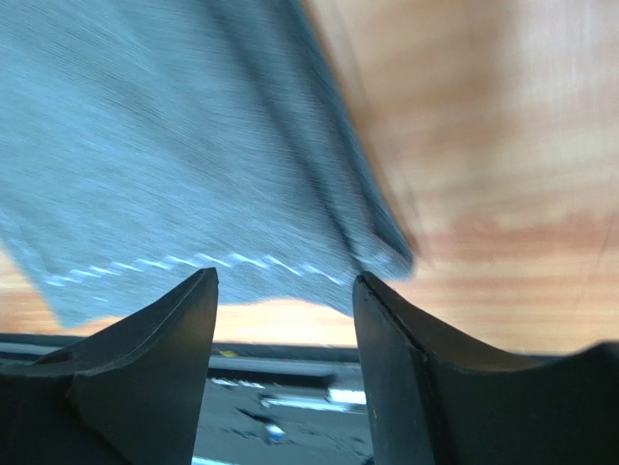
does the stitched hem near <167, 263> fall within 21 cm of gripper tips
Yep
